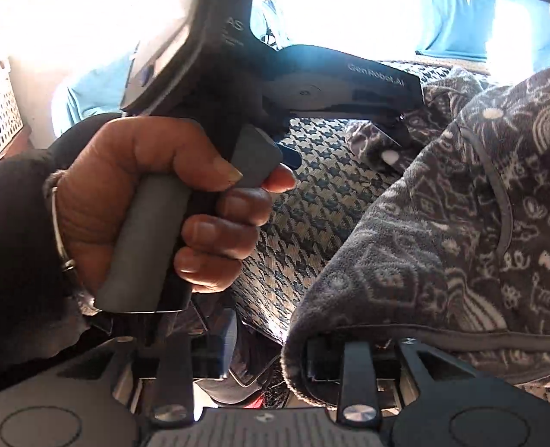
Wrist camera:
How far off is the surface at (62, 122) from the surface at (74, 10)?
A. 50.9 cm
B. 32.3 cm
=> A
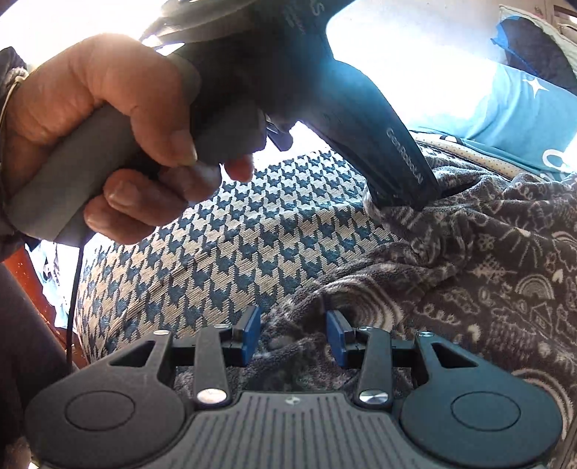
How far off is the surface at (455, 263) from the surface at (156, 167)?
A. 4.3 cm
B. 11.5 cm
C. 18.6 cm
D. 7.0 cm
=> C
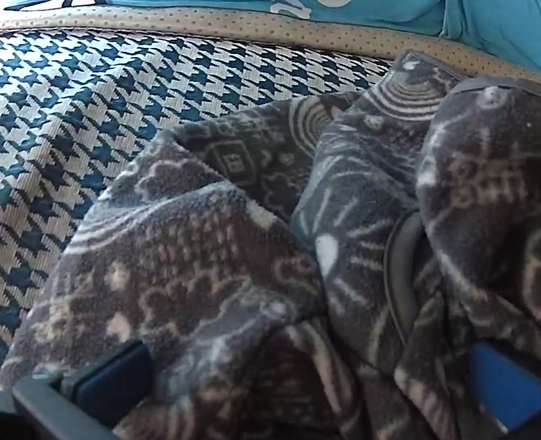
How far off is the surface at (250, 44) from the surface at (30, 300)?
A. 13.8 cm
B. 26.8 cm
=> B
